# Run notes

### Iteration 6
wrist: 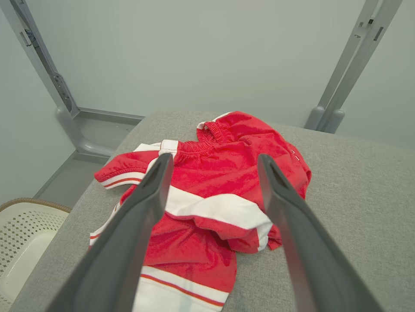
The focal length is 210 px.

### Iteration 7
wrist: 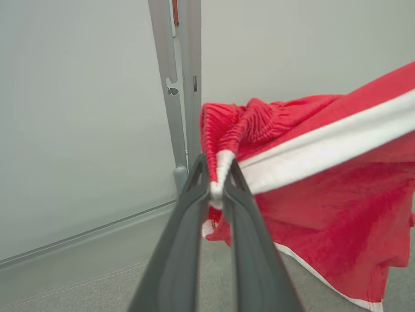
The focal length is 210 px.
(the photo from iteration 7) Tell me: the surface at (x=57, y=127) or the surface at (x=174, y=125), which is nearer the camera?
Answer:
The surface at (x=57, y=127).
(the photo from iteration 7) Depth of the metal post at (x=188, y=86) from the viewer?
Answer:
42.4 cm.
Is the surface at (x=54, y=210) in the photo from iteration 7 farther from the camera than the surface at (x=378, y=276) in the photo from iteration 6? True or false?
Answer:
True.
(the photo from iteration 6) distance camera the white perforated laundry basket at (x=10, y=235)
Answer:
57.5 cm.
